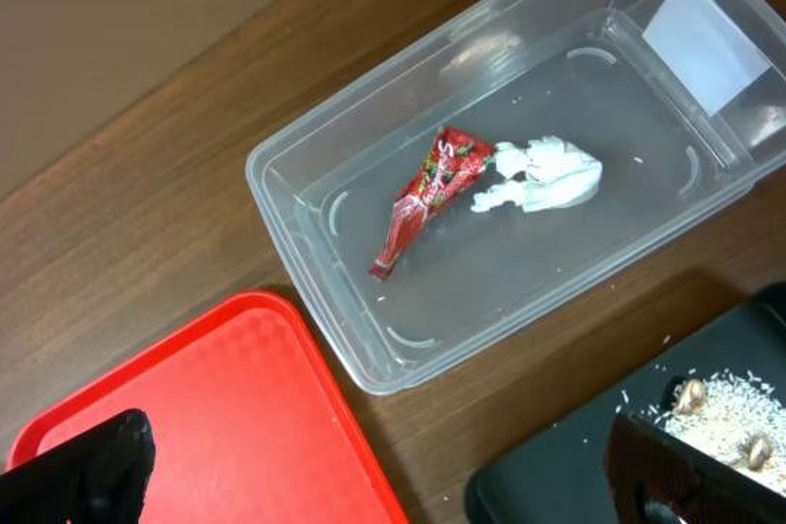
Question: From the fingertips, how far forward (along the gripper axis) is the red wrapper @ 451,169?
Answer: 29.6 cm

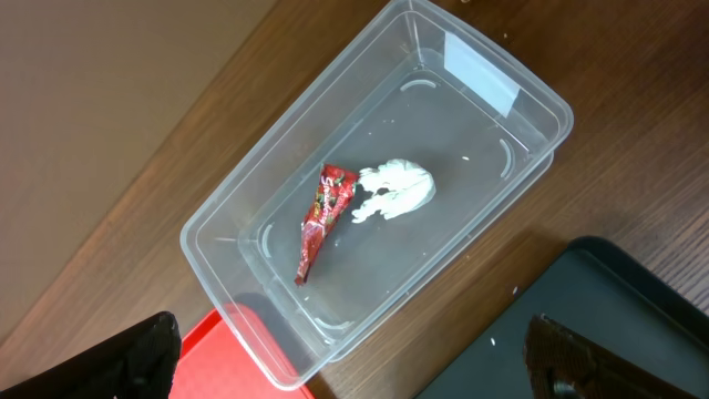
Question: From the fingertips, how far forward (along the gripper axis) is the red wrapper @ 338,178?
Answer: 28.8 cm

